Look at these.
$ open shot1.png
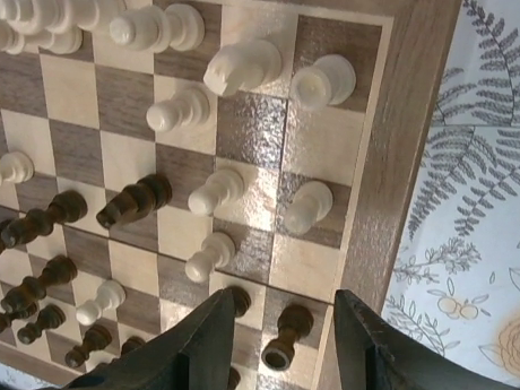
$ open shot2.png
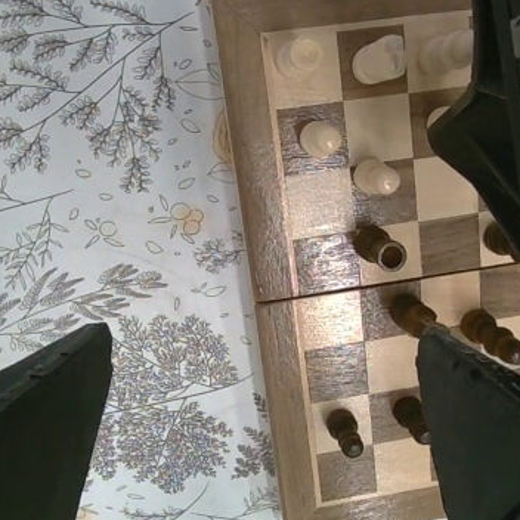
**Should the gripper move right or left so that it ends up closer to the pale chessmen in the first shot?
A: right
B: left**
B

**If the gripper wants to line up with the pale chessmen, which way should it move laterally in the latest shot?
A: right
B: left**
A

